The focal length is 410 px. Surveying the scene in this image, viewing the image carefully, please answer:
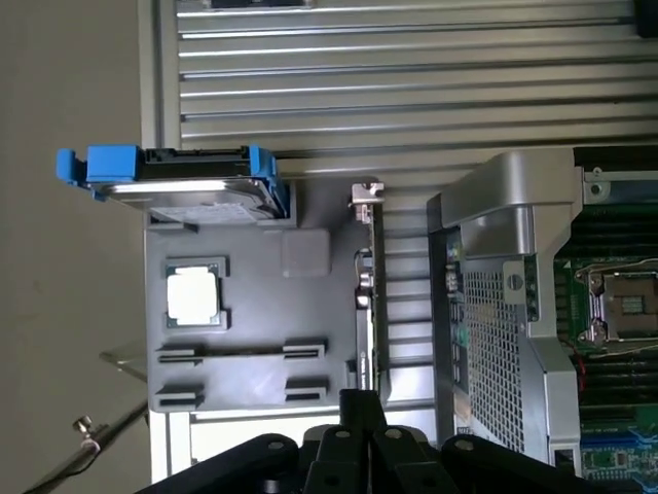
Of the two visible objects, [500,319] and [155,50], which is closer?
[500,319]

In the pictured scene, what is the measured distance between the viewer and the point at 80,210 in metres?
1.190

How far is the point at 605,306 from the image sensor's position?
0.353m

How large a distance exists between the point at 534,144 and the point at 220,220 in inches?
11.99

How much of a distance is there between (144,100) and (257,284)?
0.206 m

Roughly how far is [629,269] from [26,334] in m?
1.431

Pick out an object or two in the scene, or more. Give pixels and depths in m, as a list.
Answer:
- hard drive (196, 180): 0.224 m
- CPU (193, 293): 0.353 m
- grey tray (252, 310): 0.367 m
- gpu (370, 310): 0.298 m
- slatted metal tabletop (411, 62): 0.391 m
- case (494, 351): 0.269 m

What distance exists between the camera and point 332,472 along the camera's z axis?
0.083 meters

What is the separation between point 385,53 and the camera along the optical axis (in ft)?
1.282

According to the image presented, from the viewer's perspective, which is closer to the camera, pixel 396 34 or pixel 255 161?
pixel 255 161

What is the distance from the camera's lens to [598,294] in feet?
1.167

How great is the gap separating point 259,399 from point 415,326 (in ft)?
0.515

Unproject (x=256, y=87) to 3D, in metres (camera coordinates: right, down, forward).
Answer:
(-0.069, -0.157, 0.387)

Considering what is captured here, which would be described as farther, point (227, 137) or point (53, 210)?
point (53, 210)

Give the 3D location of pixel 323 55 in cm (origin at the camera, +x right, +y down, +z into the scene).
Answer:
(-0.5, -19.0, 38.9)

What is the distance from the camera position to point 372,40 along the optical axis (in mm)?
391

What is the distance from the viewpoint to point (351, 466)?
0.086 metres

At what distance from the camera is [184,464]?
0.367m
